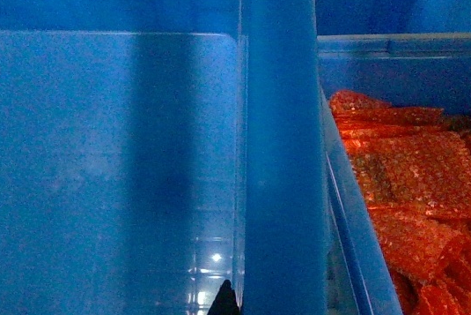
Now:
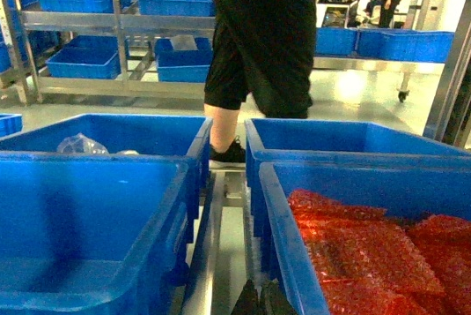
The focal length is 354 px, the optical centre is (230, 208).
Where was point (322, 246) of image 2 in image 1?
[367, 162]
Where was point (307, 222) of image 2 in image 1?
[351, 132]
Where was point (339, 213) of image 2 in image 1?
[387, 117]
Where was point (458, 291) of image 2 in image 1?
out of view
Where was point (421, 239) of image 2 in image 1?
out of view
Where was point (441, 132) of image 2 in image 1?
out of view
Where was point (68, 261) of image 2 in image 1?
hidden
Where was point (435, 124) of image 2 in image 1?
out of view
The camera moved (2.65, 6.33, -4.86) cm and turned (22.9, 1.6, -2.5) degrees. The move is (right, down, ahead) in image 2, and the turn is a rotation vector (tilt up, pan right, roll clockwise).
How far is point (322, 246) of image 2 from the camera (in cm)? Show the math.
In image 1: (367, 162)
Lens distortion: small
Corrected for the turn = (367, 162) rotated by (-22.9, -1.6, 2.5) degrees = (359, 312)
Disparity in y = 312 − 246 = 66 px
Pixels from centre = 312 − 208 = 104 px
Depth = (focal length × move down − pixels from centre × move ahead) / disparity = (354 × 6.33 − 104 × (-4.86)) / 66 = (2240.82 − (-505.44)) / 66 = 2746.26 / 66 = 41.6 cm
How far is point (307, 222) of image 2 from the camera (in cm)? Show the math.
In image 1: (351, 132)
Lens distortion: small
Corrected for the turn = (351, 132) rotated by (-22.9, -1.6, 2.5) degrees = (340, 281)
Disparity in y = 281 − 222 = 59 px
Pixels from centre = 281 − 208 = 73 px
Depth = (focal length × move down − pixels from centre × move ahead) / disparity = (354 × 6.33 − 73 × (-4.86)) / 59 = (2240.82 − (-354.78)) / 59 = 2595.6 / 59 = 44.0 cm
